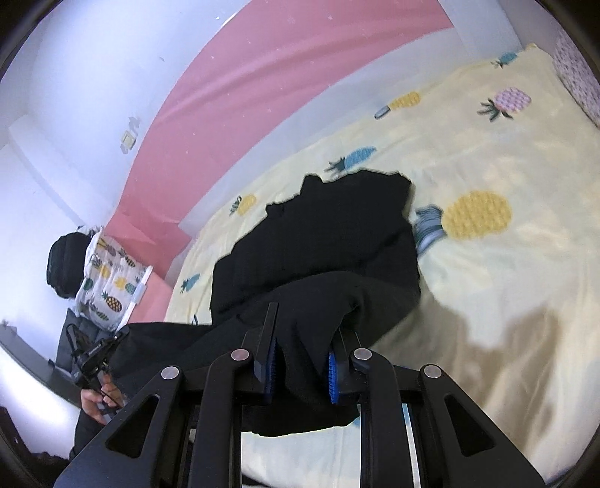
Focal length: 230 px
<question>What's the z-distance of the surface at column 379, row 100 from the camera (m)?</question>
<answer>0.643 metres.</answer>
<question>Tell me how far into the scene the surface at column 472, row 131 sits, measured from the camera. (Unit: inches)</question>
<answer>13.8 inches.</answer>
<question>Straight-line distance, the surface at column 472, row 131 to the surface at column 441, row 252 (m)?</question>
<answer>0.334 metres.</answer>
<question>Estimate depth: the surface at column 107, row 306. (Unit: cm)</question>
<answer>84.1 centimetres.</answer>
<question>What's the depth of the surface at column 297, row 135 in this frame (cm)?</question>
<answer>81.1 centimetres.</answer>
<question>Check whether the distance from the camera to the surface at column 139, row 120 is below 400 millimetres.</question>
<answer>No.</answer>
